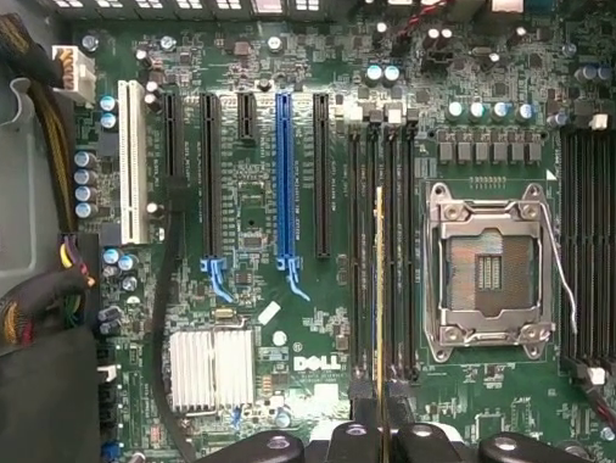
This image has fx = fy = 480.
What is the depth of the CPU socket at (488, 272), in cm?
27.5
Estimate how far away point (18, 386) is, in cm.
18.0
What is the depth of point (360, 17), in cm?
27.0
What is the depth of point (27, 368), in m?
0.185
